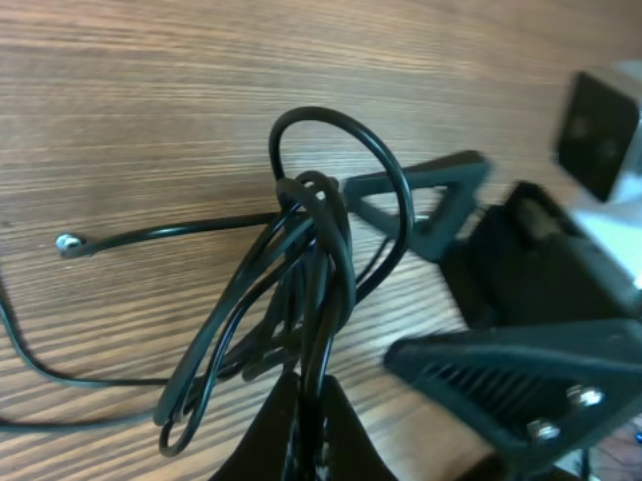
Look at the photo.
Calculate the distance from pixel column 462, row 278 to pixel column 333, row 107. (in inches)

around 5.5 inches

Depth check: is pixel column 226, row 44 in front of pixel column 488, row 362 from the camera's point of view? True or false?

false

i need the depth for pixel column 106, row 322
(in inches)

around 8.4 inches

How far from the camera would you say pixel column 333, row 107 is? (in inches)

around 11.2 inches

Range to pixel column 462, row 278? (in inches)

around 8.8 inches

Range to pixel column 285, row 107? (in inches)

around 10.5 inches

